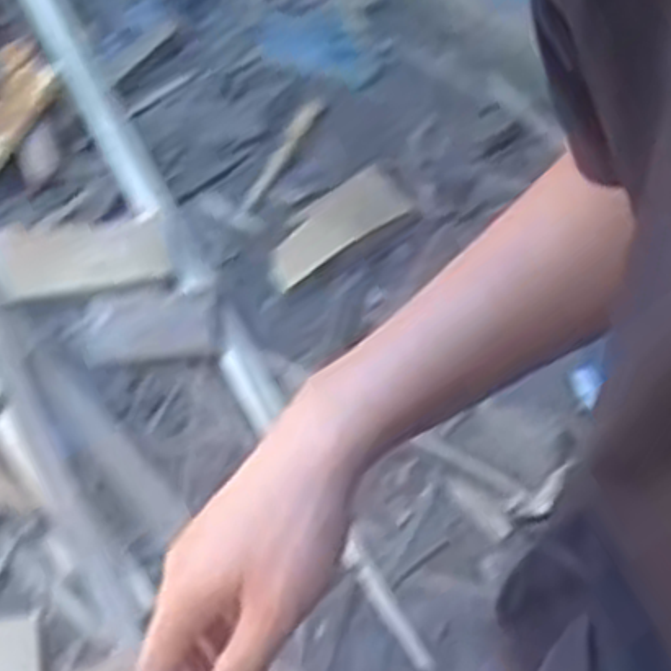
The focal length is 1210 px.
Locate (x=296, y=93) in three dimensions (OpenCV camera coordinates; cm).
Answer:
(-7.0, -43.1, 217.6)

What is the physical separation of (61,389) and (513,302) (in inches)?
49.29

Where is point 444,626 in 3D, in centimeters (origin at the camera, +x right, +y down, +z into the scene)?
(14.1, 37.4, 154.7)

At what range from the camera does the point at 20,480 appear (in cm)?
160.0

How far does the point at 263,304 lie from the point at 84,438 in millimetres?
336

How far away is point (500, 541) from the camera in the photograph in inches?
63.66

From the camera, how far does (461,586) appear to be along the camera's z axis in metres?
1.59

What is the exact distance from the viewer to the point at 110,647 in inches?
58.93

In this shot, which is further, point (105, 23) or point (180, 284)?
point (105, 23)

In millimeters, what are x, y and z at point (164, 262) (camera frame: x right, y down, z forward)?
(-257, -110, 1818)

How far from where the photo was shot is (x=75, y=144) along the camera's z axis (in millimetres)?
1966

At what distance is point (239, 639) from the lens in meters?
0.53

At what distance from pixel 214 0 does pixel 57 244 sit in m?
0.71

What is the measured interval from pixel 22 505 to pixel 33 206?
53.1cm

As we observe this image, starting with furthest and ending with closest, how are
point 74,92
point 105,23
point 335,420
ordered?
point 105,23 → point 74,92 → point 335,420

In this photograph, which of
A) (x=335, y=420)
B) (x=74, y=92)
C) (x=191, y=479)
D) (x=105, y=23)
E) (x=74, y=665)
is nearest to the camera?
(x=335, y=420)

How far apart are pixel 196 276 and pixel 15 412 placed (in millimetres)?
340

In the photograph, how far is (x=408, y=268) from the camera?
6.212 feet

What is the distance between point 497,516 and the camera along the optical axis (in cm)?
163.1

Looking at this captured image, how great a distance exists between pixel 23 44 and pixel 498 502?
1.14 meters

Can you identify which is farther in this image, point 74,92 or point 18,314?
point 74,92

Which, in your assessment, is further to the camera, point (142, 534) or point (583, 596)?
point (142, 534)

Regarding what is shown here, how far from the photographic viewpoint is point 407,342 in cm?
53.2
